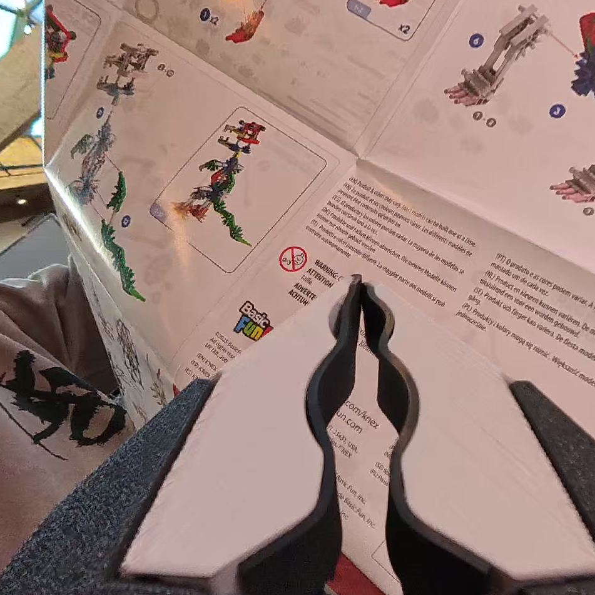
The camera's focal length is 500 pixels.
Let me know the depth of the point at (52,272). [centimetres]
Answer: 58.1 cm
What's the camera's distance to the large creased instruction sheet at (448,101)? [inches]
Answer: 8.7 in
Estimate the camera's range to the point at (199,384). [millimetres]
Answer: 99 mm
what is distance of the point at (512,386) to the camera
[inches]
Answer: 3.6 in
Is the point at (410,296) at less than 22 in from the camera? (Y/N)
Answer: Y
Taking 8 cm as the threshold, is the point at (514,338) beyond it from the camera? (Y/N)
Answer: Y
